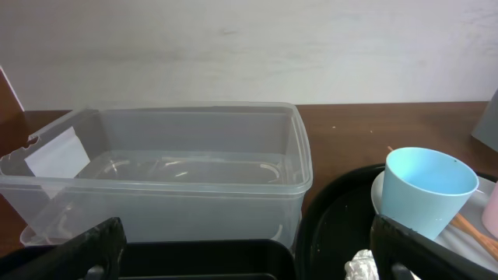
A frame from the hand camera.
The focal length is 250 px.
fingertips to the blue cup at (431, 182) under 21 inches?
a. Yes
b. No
a

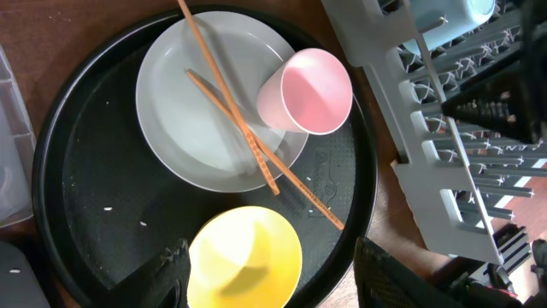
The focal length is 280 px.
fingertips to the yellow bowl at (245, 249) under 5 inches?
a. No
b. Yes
a

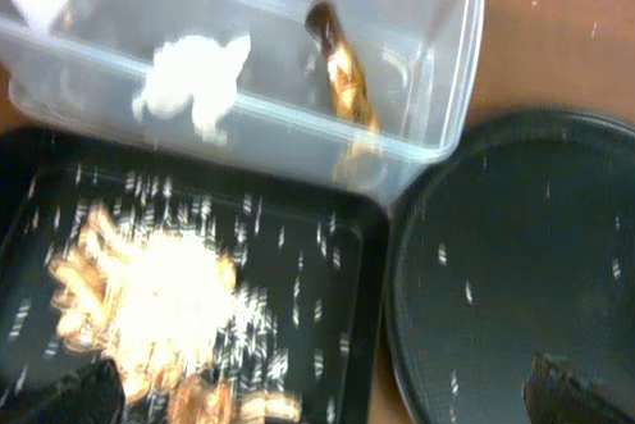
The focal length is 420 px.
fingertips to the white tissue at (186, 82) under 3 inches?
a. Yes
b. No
b

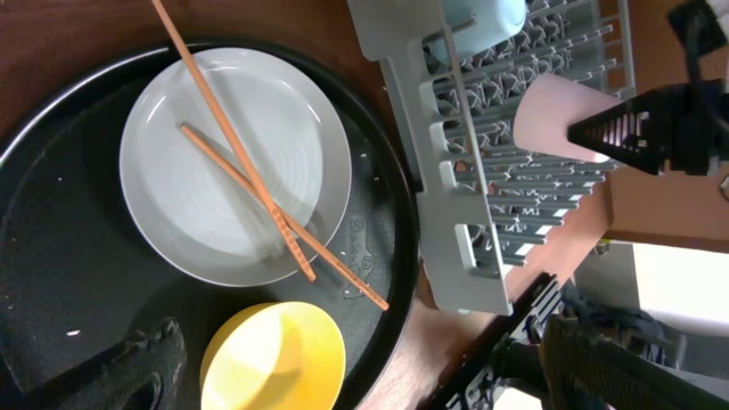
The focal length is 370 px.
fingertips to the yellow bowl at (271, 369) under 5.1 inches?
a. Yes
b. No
b

